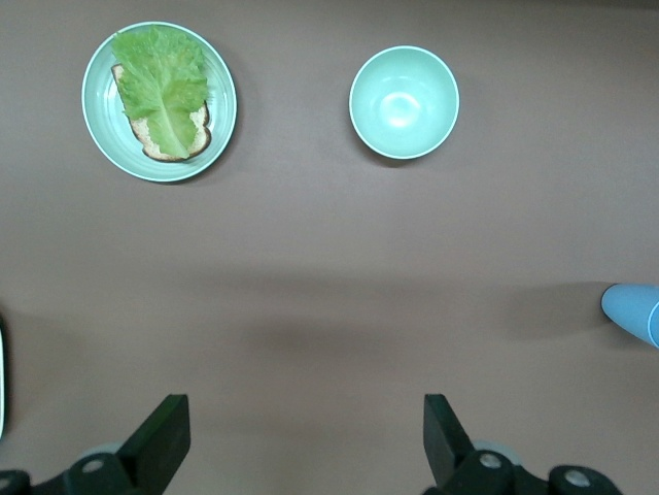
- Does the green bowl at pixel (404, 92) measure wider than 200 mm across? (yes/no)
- no
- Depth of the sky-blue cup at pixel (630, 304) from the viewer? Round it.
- 50 cm.
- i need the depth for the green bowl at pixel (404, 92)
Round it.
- Roughly 53 cm from the viewpoint.
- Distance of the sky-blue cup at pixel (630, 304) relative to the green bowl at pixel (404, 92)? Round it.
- Just about 40 cm.
